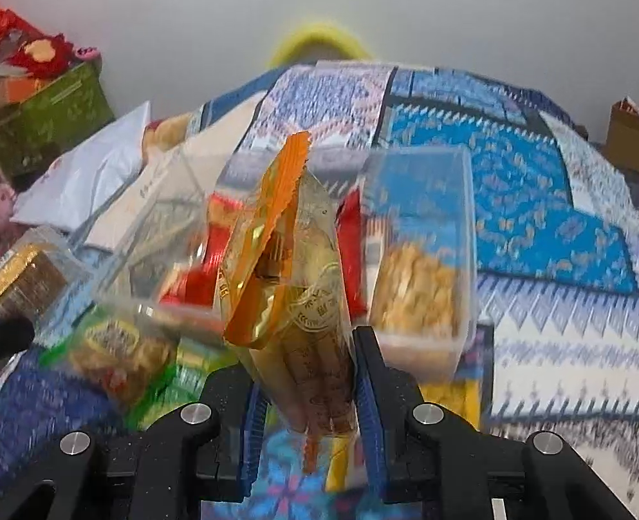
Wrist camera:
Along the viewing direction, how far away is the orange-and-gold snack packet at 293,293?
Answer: 74 millimeters
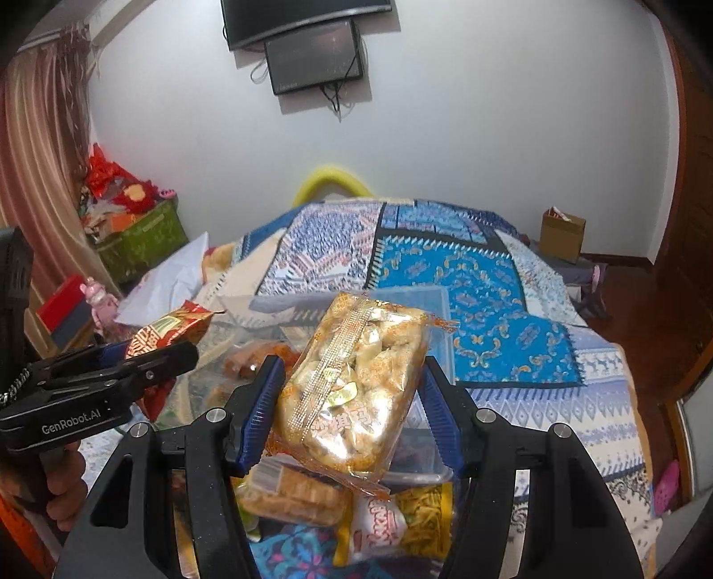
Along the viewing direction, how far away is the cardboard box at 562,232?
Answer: 862 millimeters
